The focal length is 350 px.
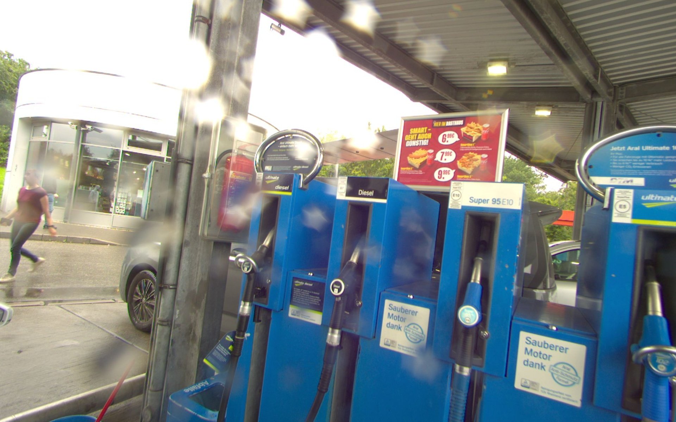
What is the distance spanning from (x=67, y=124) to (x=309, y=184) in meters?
16.3

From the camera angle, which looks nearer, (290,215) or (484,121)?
(484,121)

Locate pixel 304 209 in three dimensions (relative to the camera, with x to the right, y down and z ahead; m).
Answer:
(-0.15, -0.04, 1.43)

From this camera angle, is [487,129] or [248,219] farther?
[248,219]

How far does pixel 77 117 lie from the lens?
1259 centimetres

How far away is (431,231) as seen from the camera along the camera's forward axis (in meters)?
1.50

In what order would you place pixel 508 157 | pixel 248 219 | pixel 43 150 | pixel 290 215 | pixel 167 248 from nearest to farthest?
pixel 508 157 → pixel 290 215 → pixel 248 219 → pixel 167 248 → pixel 43 150

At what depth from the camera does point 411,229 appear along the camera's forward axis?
131cm

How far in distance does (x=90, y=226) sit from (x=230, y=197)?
13972mm

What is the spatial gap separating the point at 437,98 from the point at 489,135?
0.31 metres

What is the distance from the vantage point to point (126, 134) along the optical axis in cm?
1313

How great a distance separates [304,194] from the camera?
1.40 metres

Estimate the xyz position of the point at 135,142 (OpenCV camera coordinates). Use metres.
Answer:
(-9.18, -3.35, 15.62)

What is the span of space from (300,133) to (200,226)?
915mm

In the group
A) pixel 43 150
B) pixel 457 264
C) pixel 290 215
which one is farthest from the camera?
pixel 43 150

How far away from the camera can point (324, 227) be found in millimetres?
1513

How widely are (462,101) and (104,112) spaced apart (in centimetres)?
1482

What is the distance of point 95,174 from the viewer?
17.1m

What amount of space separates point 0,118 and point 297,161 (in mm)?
46621

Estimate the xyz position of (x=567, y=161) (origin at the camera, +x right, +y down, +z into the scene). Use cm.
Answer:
(909, -228, 1389)

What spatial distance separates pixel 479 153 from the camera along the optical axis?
4.23ft

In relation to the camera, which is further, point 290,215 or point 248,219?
point 248,219

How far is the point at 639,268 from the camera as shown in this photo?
1093 millimetres
